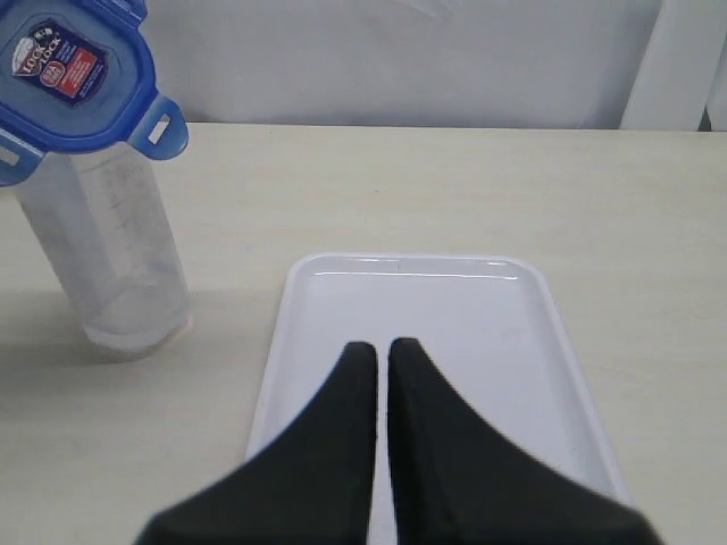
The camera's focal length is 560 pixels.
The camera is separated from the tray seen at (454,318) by 0.406 m.
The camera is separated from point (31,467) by 0.307 m.
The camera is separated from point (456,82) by 0.680 m.
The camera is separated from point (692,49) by 0.630 m.
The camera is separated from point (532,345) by 0.385 m.
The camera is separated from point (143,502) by 0.292 m.
